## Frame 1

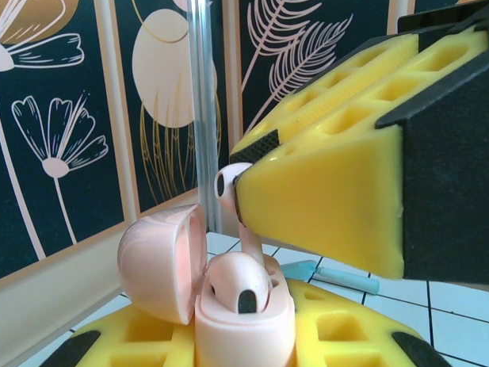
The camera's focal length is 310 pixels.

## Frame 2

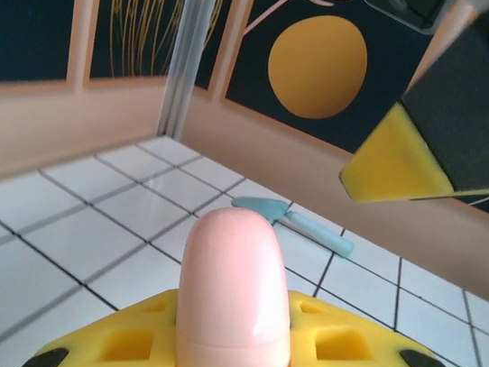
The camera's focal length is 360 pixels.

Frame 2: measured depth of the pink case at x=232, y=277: 6 cm.
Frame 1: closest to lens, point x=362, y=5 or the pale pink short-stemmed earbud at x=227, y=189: The pale pink short-stemmed earbud at x=227, y=189.
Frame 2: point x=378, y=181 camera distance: 14 cm.
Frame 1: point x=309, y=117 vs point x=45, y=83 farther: Point x=45, y=83.
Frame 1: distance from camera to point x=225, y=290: 6 cm.
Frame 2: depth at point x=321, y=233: 55 cm.
